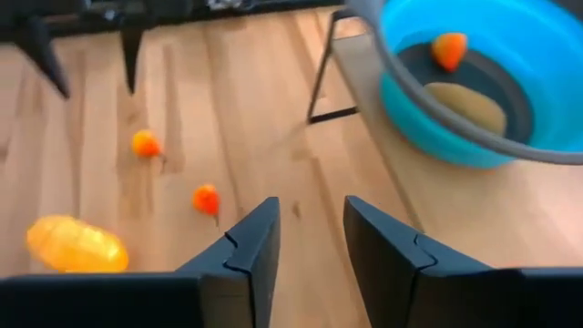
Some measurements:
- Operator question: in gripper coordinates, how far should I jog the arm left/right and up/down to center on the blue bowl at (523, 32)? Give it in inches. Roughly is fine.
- 8 in to the right; 3 in up.
